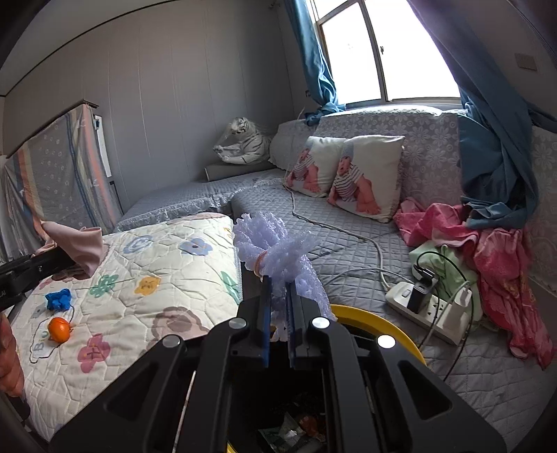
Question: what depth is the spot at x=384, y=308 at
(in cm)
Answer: about 38.5 centimeters

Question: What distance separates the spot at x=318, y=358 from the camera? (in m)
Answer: about 0.066 meters

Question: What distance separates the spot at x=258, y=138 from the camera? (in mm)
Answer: about 2152 millimeters

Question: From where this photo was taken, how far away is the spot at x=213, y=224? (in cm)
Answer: about 61.1 centimeters

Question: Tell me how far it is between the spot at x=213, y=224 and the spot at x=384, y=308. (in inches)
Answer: about 19.8 inches

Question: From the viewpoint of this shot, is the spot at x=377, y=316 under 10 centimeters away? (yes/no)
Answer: no

